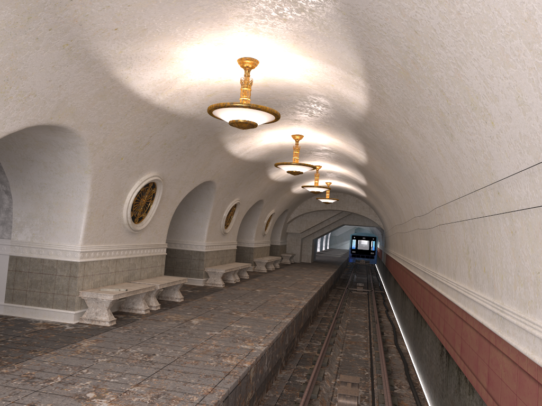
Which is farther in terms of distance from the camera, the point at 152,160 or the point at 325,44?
the point at 152,160

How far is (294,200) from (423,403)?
51.1 feet

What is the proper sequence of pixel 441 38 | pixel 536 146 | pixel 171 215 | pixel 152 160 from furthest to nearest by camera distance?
pixel 171 215
pixel 152 160
pixel 441 38
pixel 536 146

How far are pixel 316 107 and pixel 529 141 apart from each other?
5792 mm

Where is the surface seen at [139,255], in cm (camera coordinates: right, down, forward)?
(-265, 106, 948)

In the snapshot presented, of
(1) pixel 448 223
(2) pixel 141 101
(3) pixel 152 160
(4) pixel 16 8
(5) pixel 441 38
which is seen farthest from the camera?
(3) pixel 152 160

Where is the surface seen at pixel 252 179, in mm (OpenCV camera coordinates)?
(-571, -737, 14689)

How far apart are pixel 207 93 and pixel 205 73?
78 cm

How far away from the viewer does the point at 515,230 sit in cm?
339

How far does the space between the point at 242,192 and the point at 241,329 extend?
7489mm

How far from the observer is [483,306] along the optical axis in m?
4.34

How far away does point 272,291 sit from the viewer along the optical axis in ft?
43.7

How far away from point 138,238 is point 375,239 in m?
29.5

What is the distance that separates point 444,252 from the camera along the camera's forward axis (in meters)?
6.57

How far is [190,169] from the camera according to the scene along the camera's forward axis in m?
10.4

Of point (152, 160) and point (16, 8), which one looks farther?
point (152, 160)

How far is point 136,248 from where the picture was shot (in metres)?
9.32

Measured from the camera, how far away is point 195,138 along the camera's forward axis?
9.25 meters

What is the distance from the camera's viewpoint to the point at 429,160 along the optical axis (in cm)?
572

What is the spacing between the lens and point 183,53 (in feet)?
19.9

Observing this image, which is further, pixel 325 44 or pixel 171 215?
pixel 171 215

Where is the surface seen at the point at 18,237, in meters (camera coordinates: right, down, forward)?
(-4.18, 0.56, 7.76)

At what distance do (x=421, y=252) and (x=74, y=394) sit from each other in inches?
275
